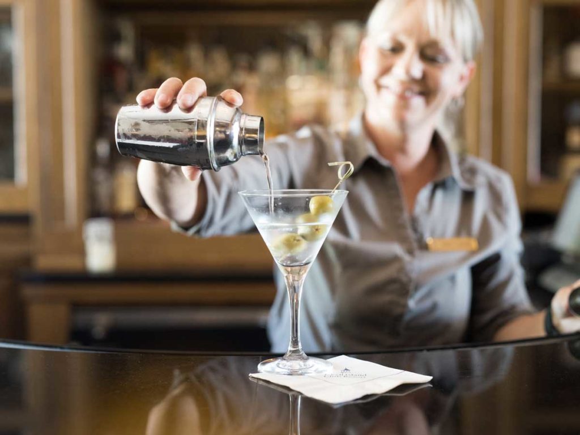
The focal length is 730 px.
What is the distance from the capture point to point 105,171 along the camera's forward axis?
2967 millimetres

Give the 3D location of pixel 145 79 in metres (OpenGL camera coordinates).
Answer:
(-0.61, 0.59, -3.09)

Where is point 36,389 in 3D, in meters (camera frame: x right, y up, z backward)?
(-0.30, -0.20, -0.85)

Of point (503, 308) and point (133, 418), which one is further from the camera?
point (503, 308)

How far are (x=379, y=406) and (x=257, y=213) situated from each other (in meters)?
0.30

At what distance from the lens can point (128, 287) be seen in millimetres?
2701

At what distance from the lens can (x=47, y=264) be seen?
9.21 feet

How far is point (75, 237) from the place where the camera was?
282cm

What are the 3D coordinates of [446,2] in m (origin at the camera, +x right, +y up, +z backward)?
(0.33, 0.45, -1.53)

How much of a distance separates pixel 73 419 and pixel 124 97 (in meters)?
2.45

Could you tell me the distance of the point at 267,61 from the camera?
3.08 meters

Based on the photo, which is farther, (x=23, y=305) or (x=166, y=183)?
(x=23, y=305)

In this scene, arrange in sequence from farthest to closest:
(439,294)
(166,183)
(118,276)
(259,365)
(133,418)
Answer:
(118,276)
(439,294)
(166,183)
(259,365)
(133,418)

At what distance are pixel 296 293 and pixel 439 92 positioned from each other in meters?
0.75

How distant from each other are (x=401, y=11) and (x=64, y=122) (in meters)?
1.66

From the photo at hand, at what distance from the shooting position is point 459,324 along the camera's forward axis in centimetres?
151

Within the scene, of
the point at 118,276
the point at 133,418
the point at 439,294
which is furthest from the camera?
the point at 118,276

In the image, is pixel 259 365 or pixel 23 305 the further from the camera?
pixel 23 305

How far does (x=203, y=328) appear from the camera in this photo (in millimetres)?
2764

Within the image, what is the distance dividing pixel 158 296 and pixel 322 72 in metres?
1.15

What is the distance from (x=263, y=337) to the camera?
2771mm

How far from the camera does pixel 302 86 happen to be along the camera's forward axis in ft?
10.0

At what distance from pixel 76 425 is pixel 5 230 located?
2.41 metres
